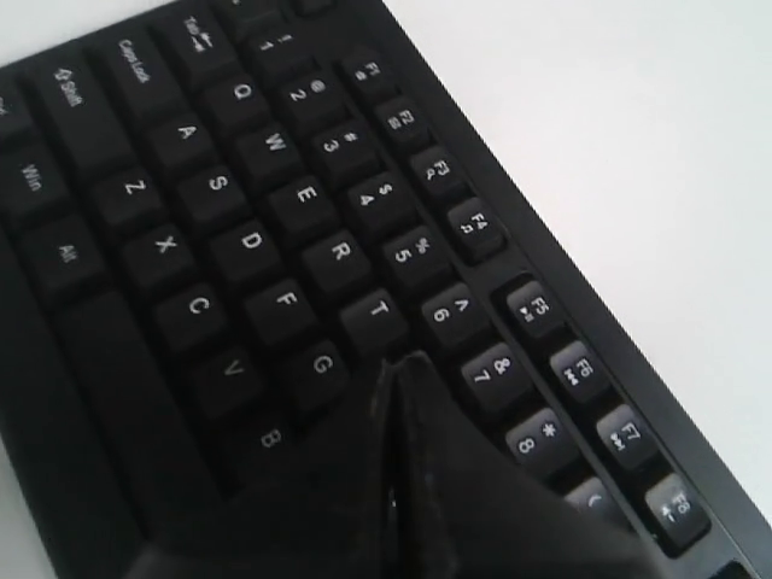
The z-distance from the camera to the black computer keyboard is 15.5 centimeters.
